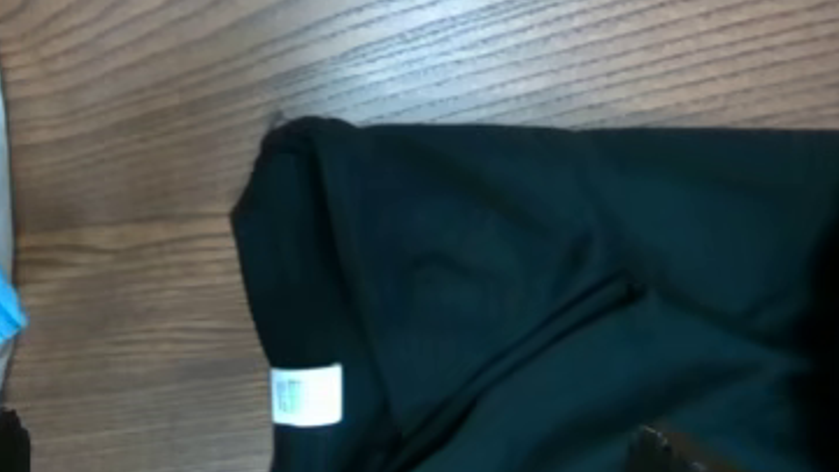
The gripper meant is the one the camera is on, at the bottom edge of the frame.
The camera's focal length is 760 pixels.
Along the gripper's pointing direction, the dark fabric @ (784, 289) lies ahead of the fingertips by 219 mm.
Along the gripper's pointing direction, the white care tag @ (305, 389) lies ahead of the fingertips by 197 mm.
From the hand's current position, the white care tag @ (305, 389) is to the left.
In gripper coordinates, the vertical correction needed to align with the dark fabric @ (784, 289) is 124 mm down.
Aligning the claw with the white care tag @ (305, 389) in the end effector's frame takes 10 mm to the left and 163 mm down.
